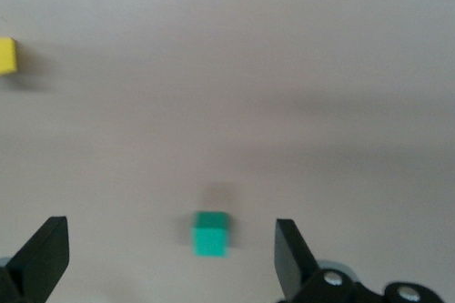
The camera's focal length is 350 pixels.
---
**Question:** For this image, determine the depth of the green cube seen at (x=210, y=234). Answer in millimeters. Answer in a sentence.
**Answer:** The camera is 501mm from the green cube seen at (x=210, y=234).

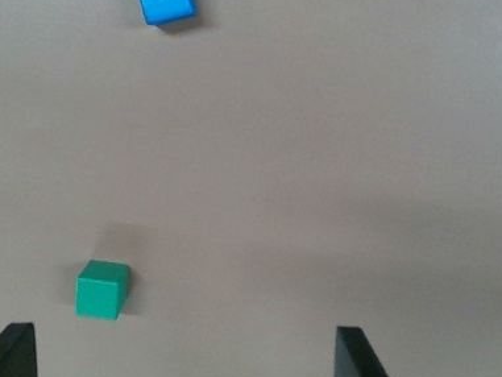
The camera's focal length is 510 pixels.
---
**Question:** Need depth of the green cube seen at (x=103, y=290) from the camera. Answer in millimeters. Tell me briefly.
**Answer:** Close to 552mm.

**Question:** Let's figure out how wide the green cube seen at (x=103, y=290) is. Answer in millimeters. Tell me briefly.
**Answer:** Around 57mm across.

